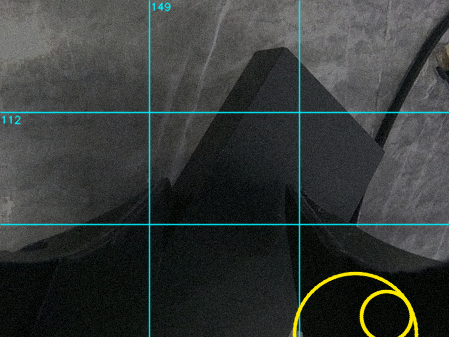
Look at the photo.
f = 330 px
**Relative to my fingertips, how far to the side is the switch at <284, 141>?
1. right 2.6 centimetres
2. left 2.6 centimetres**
1.

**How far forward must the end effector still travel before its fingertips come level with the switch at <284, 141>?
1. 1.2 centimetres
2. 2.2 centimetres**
2.

